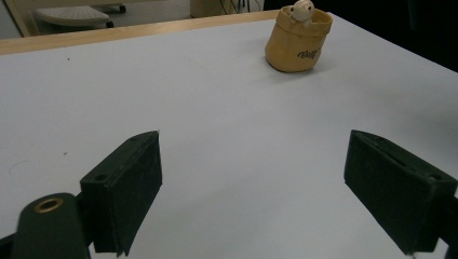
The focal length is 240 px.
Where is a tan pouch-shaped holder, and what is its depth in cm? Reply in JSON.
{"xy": [296, 40], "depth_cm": 32.6}
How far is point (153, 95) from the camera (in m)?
0.288
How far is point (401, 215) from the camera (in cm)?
7.0
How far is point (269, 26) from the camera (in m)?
0.492
